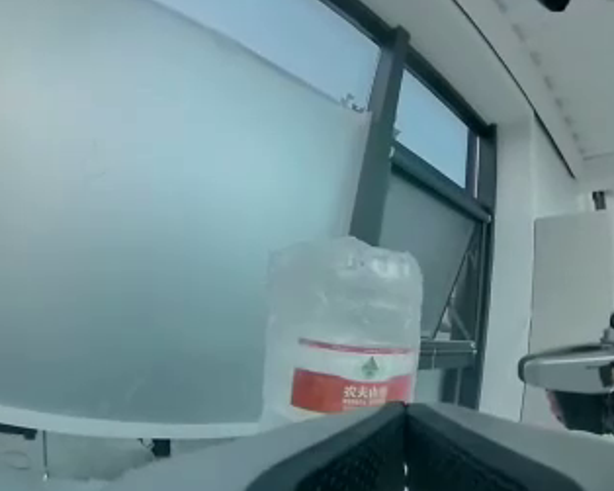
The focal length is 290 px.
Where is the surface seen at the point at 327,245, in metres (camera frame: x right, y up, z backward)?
(0.030, 0.000, -0.454)

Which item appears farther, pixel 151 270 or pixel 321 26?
pixel 321 26

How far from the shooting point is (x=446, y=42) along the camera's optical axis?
4.071 ft

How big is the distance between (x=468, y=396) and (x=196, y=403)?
135.0 cm

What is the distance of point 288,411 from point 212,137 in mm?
795

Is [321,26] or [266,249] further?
[321,26]

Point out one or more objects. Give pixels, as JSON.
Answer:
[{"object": "big window", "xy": [71, 218]}, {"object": "water bottle", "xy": [347, 335]}]

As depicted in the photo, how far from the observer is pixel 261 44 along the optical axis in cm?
100.7

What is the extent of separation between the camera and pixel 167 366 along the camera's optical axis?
2.637 feet

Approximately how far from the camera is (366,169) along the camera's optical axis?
1.121 meters

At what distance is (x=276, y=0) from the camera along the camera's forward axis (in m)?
1.053

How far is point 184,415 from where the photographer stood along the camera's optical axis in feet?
2.634

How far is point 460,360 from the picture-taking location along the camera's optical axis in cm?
129.6

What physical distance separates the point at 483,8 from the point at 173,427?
2170 mm

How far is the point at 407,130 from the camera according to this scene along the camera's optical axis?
137.9 cm

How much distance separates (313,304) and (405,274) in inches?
6.08

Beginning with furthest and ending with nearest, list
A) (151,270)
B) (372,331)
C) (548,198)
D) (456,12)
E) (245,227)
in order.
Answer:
(548,198) → (456,12) → (245,227) → (151,270) → (372,331)

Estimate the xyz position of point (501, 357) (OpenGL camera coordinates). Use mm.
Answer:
(981, -594, -1241)
